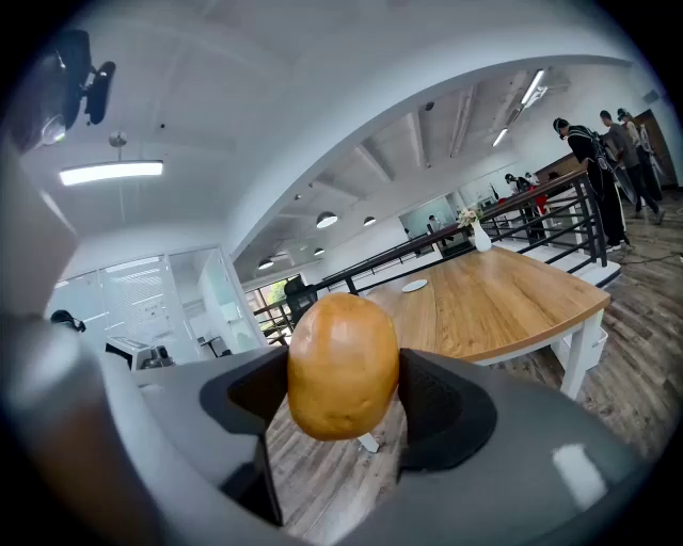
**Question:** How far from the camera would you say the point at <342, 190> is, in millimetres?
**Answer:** Roughly 5183 millimetres from the viewpoint.

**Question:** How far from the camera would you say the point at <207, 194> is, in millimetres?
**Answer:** Roughly 2379 millimetres from the viewpoint.

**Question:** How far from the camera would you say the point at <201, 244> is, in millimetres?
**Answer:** Roughly 2266 millimetres from the viewpoint.

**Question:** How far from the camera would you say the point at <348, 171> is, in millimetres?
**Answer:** Roughly 4451 millimetres from the viewpoint.

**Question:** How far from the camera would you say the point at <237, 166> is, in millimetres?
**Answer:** Roughly 2214 millimetres from the viewpoint.

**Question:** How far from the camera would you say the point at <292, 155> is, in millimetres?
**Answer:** Roughly 1627 millimetres from the viewpoint.

